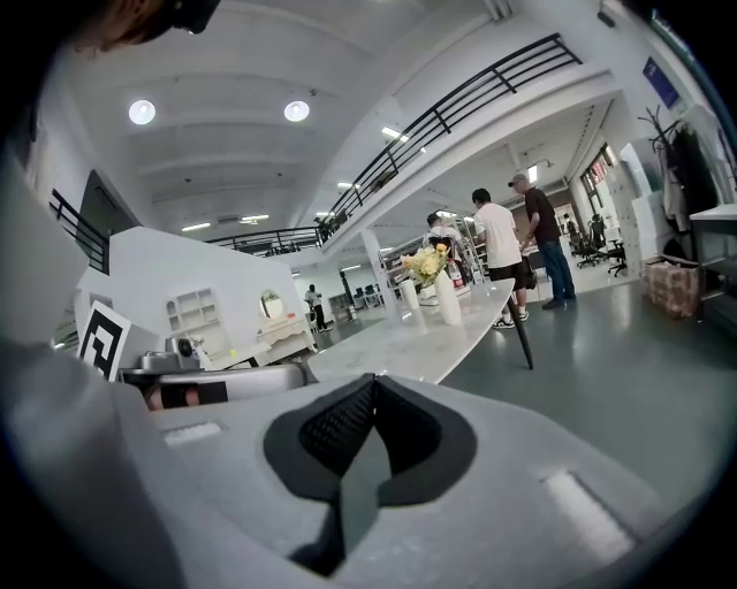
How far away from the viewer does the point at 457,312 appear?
24.35 inches

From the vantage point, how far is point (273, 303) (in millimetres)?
3580

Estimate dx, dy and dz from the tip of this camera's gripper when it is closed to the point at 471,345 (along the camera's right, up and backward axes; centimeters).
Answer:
(27.7, -9.9, -31.7)

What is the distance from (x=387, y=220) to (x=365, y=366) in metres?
4.43

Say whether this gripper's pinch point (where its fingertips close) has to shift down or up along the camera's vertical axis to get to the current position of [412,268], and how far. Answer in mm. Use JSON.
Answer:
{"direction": "up", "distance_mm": 132}

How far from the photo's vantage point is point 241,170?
4.14 metres

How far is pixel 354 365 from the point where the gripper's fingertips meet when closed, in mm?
512

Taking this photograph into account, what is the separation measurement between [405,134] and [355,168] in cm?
222.1

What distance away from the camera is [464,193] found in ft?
13.18

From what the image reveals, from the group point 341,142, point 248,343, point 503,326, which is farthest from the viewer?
point 341,142

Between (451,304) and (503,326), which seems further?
(503,326)

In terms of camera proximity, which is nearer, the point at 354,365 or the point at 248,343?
the point at 354,365

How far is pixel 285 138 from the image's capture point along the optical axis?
3.84m

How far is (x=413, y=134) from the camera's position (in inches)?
108.36

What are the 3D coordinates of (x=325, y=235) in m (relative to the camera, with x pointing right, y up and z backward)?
(-1.619, 1.906, -5.830)

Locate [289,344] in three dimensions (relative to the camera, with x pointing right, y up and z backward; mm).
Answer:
(-1782, -1193, -3493)

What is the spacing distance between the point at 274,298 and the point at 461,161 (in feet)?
14.71

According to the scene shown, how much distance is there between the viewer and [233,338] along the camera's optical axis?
2840 millimetres

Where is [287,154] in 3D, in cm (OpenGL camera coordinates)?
(-267.7, 429.3, -440.0)

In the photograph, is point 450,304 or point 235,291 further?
point 235,291

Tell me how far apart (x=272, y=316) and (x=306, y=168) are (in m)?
5.03

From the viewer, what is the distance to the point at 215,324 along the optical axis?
8.782ft

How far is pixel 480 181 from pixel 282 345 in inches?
231.67

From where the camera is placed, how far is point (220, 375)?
82mm

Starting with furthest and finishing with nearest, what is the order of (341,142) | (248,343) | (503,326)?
(341,142)
(248,343)
(503,326)

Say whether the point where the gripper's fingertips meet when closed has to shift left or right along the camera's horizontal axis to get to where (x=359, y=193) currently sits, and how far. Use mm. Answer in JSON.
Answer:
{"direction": "left", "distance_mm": 310}

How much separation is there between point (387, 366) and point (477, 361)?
1484 mm
